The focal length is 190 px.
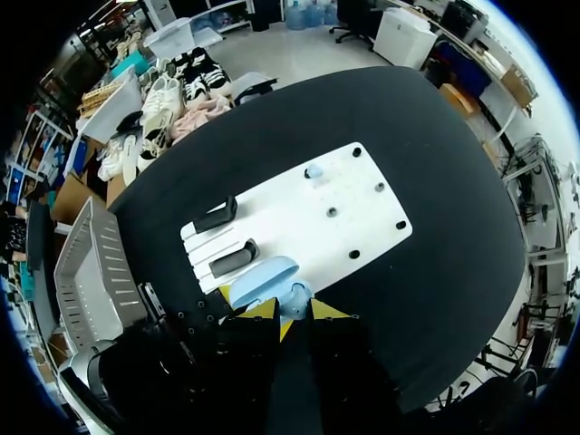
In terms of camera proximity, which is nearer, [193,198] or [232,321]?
[232,321]

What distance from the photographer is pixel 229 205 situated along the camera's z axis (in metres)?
0.218

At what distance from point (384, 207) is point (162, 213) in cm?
34.1

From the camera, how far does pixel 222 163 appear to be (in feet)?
0.886

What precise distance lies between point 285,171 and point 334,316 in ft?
0.680

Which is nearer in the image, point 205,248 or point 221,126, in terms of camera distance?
point 205,248

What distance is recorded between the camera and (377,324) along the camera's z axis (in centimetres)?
22.6

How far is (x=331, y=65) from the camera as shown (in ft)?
4.223

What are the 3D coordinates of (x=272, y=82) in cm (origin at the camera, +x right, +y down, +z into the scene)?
(-14.5, -96.7, 100.4)

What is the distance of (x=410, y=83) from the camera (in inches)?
11.90

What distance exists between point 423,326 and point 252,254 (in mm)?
281

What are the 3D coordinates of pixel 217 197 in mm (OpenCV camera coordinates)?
(-111, -44, 261)

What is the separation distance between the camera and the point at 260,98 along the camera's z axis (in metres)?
0.294

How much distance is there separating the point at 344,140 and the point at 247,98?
3.226ft

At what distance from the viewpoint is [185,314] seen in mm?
115

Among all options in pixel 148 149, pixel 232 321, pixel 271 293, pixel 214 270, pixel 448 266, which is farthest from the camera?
pixel 148 149

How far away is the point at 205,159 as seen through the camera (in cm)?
27.3

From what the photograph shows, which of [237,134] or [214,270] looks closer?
[214,270]

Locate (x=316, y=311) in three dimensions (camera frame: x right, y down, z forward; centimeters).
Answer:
(1.2, 4.4, 9.3)

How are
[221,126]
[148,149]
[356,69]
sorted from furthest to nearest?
[148,149] > [356,69] > [221,126]

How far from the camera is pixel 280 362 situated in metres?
0.218

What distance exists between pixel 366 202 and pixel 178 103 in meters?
0.797

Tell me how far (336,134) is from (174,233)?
11.70 inches
